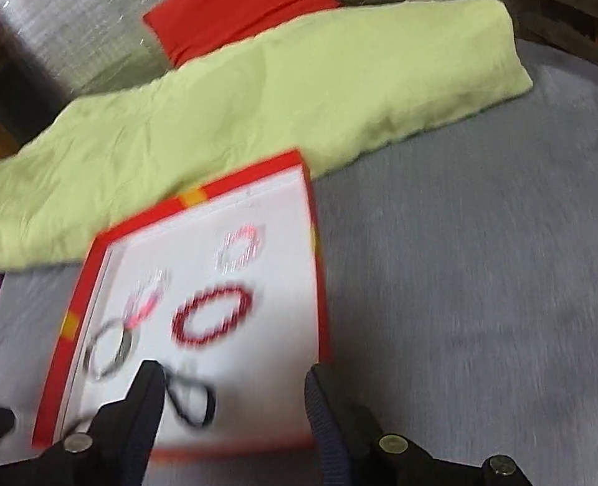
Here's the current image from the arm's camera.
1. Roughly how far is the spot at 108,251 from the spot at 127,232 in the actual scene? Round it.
0.04 meters
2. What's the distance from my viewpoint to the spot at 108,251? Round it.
0.42 meters
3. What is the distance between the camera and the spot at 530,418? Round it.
0.16 meters
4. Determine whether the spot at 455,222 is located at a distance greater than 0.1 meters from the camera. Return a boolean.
True
